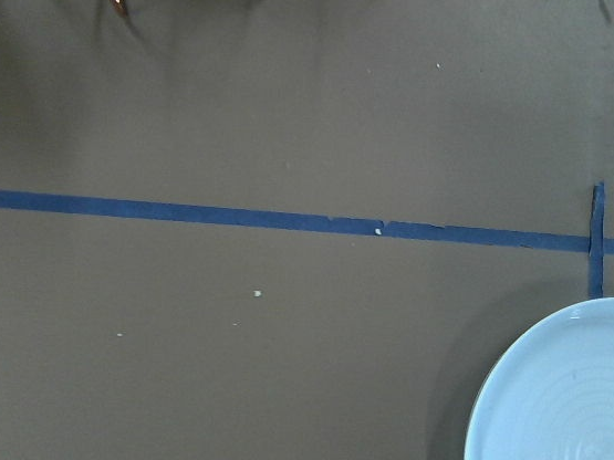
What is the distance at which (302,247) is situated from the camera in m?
0.294

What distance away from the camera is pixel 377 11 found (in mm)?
314

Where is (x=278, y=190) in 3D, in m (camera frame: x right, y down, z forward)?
(-0.016, -0.023, 0.296)

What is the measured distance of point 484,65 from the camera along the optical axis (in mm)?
317

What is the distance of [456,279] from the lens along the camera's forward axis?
302 mm

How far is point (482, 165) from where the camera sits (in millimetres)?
310

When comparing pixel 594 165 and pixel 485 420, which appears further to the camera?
pixel 594 165

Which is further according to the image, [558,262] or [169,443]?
[558,262]

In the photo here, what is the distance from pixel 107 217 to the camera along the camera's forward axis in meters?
0.286

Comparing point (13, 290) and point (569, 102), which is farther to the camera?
point (569, 102)

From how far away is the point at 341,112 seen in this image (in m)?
0.305

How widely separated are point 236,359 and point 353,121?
6.03 inches

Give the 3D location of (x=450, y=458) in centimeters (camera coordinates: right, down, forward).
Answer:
(8.2, 13.1, 29.1)

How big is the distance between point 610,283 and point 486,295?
81mm

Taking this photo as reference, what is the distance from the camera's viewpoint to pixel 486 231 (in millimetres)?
306

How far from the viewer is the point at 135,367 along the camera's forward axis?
0.279 meters

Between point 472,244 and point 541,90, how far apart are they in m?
0.109

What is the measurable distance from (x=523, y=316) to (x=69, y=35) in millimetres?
309

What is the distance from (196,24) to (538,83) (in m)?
0.212

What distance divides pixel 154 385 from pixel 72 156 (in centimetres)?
13.3

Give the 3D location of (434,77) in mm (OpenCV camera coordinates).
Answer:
(78, -93, 313)
